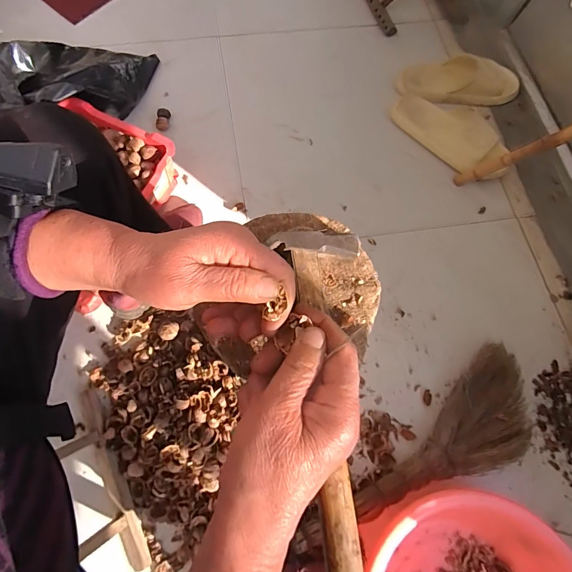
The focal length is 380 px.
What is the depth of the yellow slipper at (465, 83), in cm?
93.7
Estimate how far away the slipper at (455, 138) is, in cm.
87.1
